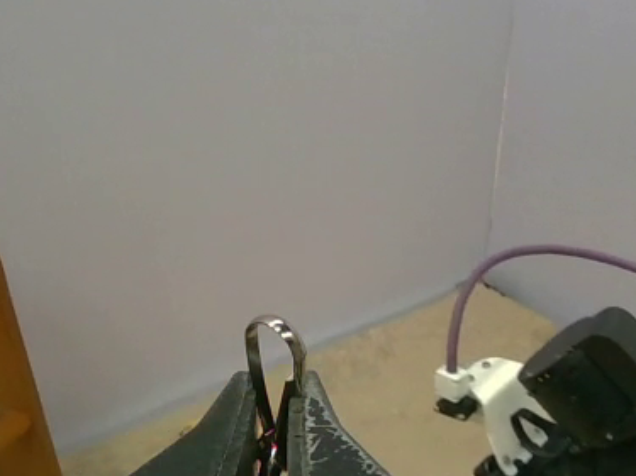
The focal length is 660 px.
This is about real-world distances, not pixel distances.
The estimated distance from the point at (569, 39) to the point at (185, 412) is 638 mm.
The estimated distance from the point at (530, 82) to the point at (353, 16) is 280 mm.
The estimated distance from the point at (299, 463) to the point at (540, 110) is 863 mm.
